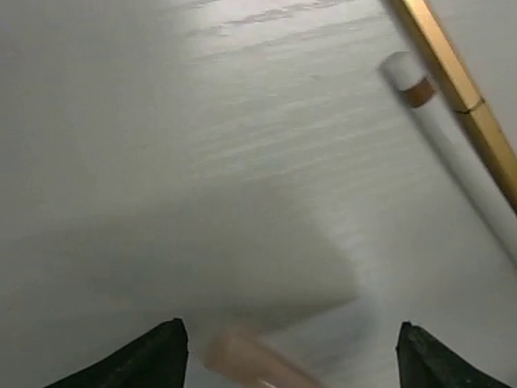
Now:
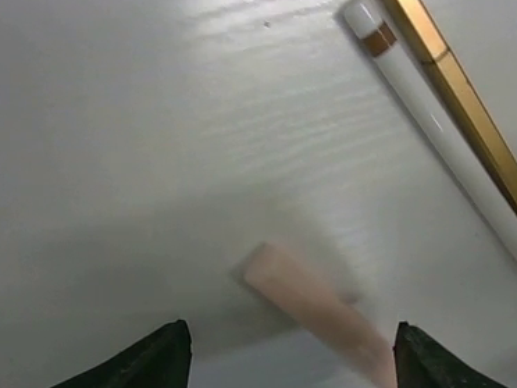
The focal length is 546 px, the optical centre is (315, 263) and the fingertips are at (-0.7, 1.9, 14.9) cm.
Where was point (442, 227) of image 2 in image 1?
[457, 247]
